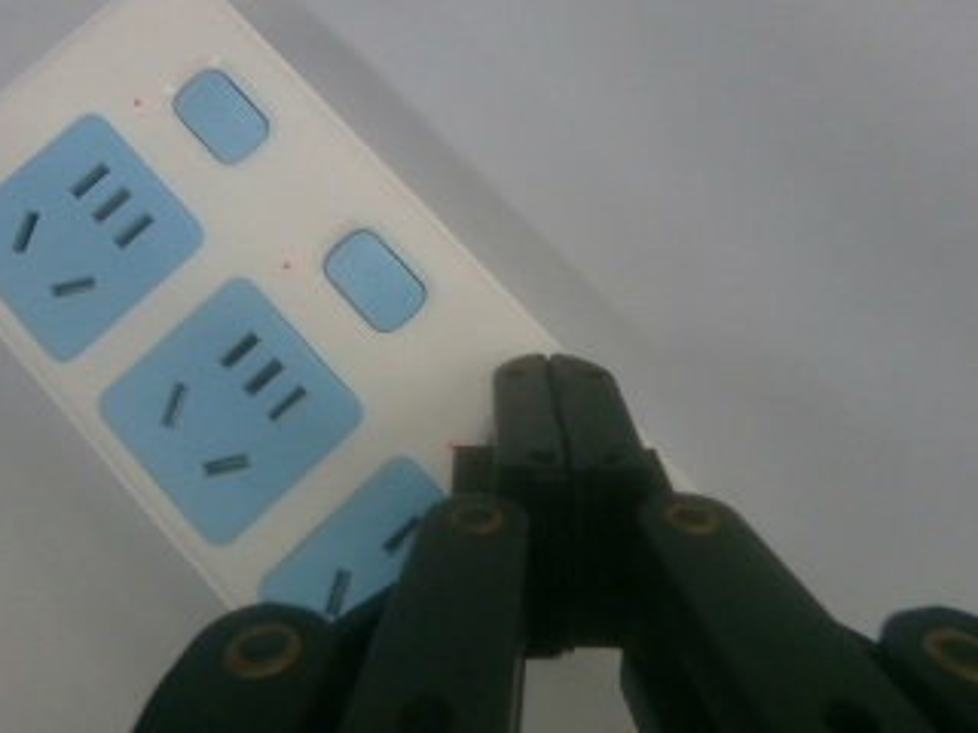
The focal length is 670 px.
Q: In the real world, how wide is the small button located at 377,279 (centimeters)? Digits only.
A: 1.1
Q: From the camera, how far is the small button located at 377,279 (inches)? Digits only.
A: 4.5
